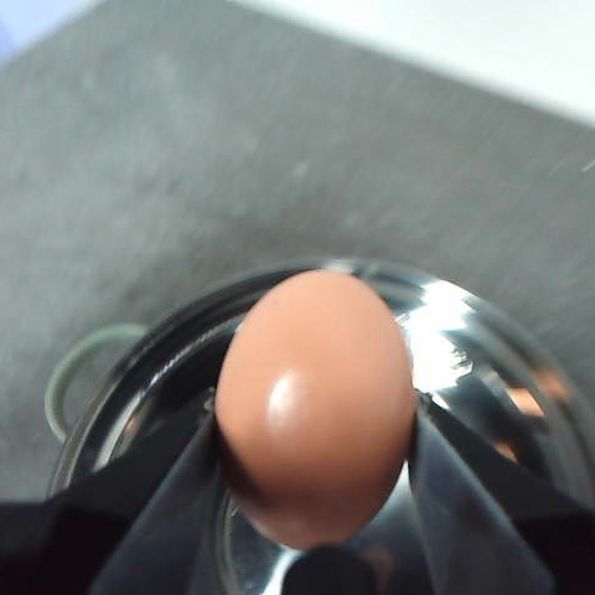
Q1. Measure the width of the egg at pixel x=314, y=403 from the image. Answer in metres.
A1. around 0.039 metres

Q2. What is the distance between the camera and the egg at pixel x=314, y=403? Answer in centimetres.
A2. around 10.1 centimetres

